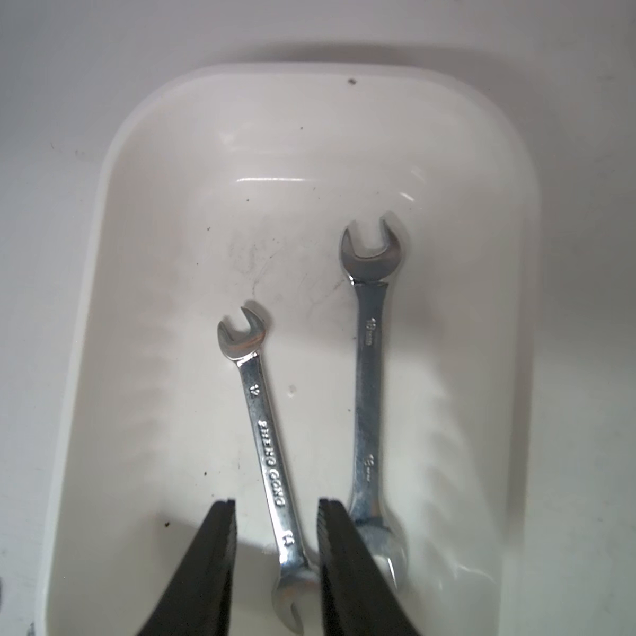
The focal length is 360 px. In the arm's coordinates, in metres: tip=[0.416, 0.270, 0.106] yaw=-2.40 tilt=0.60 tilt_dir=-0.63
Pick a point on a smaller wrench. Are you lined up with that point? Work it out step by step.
Smaller wrench: at (265, 440)
Spot straight below the gripper: (295, 443)
Offset right in the image ≈ -0.016 m
Offset up in the image ≈ 0.002 m
Image right, in the arm's axes = (cos(yaw), sin(yaw)) = (cos(-2.40), sin(-2.40)) = (-0.737, -0.675)
Image up, in the arm's axes = (-sin(yaw), cos(yaw)) = (0.675, -0.737)
Move = offset right × image right + offset up × image up = -0.016 × (-0.737, -0.675) + 0.002 × (0.675, -0.737) = (0.013, 0.009) m
New position = tip + move = (0.416, 0.270) + (0.013, 0.009) = (0.429, 0.279) m
Length of the move = √(0.013² + 0.009²) = 0.016 m
Lined up (within 0.02 m)? 0.016 < 0.02, so yes
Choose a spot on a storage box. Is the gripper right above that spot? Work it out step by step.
Storage box: at (258, 220)
Spot straight below the gripper: (295, 443)
Offset right in the image ≈ -0.020 m
Offset up in the image ≈ 0.111 m
Image right, in the arm's axes = (cos(yaw), sin(yaw)) = (cos(-2.40), sin(-2.40)) = (-0.737, -0.675)
Image up, in the arm's axes = (-sin(yaw), cos(yaw)) = (0.675, -0.737)
Move = offset right × image right + offset up × image up = -0.020 × (-0.737, -0.675) + 0.111 × (0.675, -0.737) = (0.090, -0.068) m
New position = tip + move = (0.416, 0.270) + (0.090, -0.068) = (0.506, 0.202) m
Length of the move = √(0.090² + (-0.068)²) = 0.113 m
Lined up (within 0.02 m)? 0.113 ≥ 0.02, so no
